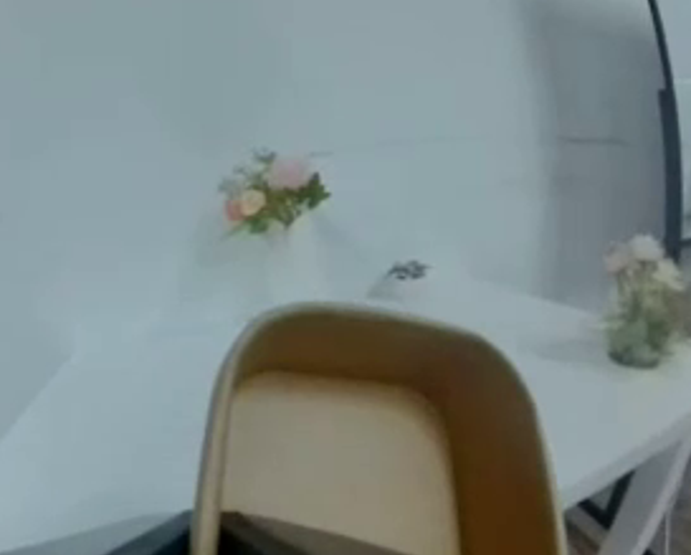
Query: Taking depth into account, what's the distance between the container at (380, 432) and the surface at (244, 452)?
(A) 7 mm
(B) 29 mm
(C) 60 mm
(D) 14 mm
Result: C
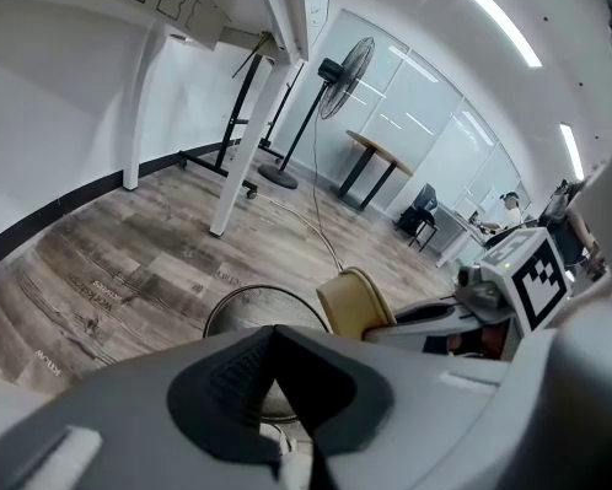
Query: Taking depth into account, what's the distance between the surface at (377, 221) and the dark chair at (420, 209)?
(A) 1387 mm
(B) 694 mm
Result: B
